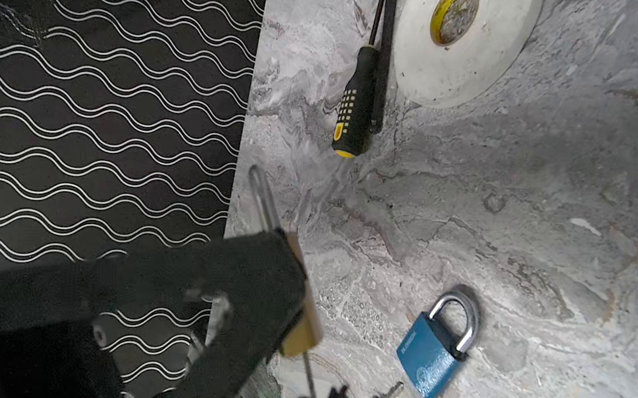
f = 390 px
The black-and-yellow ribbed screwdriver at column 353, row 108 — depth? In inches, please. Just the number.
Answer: 13.2
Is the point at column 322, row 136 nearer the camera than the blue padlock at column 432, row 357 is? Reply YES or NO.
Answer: NO
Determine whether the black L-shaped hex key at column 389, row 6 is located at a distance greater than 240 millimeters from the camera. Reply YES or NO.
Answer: YES
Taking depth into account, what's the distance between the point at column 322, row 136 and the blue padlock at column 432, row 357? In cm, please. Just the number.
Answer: 24.7
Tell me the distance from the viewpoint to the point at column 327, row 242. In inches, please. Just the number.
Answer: 14.9
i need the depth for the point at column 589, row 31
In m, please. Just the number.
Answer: 0.202
